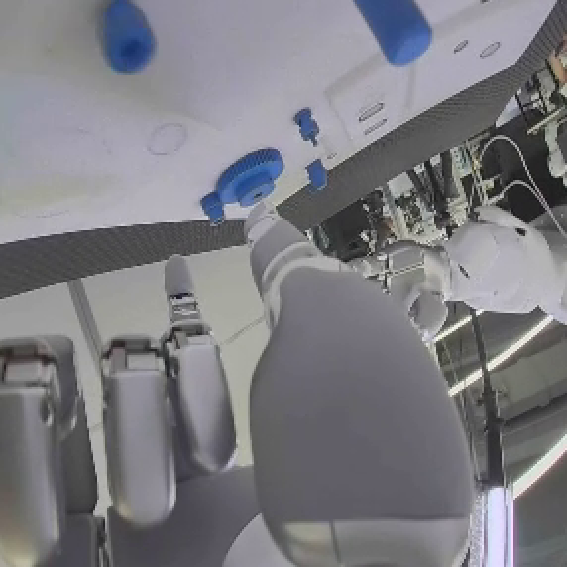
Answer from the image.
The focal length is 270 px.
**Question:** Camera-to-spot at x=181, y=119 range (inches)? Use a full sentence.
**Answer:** Judging by eye, the spot at x=181, y=119 is 5.1 in from the camera.

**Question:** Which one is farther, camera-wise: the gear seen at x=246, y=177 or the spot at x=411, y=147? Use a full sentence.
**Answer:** Of the gear seen at x=246, y=177 and the spot at x=411, y=147, the camera is farther from the spot at x=411, y=147.

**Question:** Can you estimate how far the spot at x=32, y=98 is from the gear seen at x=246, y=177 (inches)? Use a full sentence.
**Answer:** The 3D distance between the gear seen at x=246, y=177 and the spot at x=32, y=98 comes to 6.5 in.

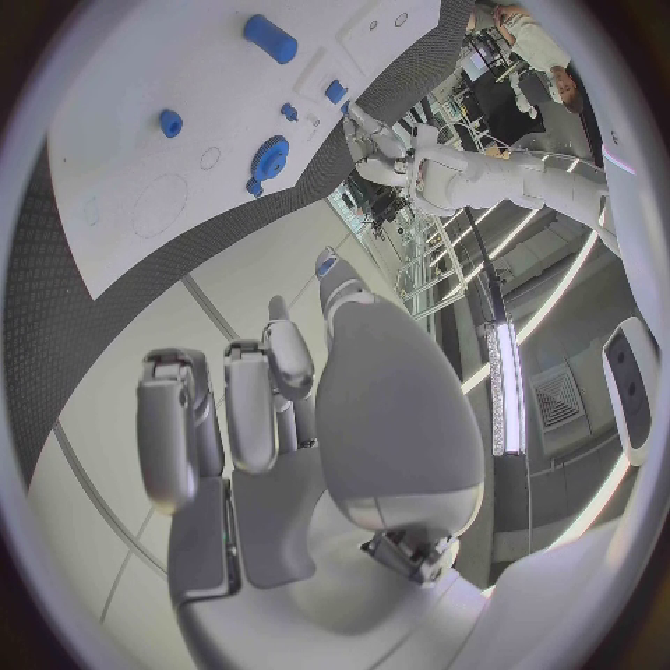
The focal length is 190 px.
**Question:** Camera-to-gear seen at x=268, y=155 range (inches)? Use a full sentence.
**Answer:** Judging by eye, the gear seen at x=268, y=155 is 7.9 in from the camera.

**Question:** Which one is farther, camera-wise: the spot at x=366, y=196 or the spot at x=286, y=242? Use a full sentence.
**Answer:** Of the spot at x=366, y=196 and the spot at x=286, y=242, the camera is farther from the spot at x=366, y=196.

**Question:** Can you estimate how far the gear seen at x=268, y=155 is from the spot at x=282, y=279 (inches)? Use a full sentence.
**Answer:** The 3D distance between the spot at x=282, y=279 and the gear seen at x=268, y=155 comes to 40.8 in.

